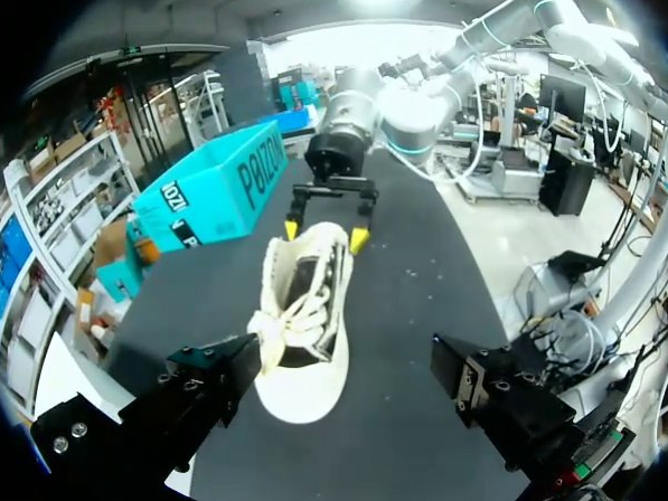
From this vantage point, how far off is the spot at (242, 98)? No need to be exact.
148 cm
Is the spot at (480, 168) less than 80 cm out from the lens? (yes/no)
no
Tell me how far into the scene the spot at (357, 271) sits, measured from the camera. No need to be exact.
34 cm
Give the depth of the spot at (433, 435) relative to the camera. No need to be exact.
16 cm
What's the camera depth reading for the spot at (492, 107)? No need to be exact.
240 cm
